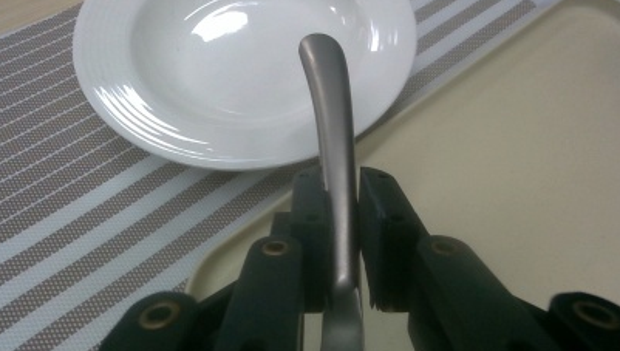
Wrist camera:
foreground pick, the striped placemat at pixel <74, 198> vs the grey metal utensil at pixel <327, 105>: the grey metal utensil
foreground pick, the white deep plate at pixel <214, 65> vs the spot at <163, 113>: the spot at <163, 113>
foreground pick, the spot at <178, 331> vs the beige tray at pixel <523, 144>: the spot at <178, 331>
foreground pick, the spot at <101, 288> vs the spot at <418, 132>: the spot at <101, 288>
line length the white deep plate at pixel <214, 65> to the beige tray at pixel <523, 144>: 213 mm
viewer distance to the spot at <258, 113>: 215 mm
lens-to-spot at <84, 122> distance: 215 mm
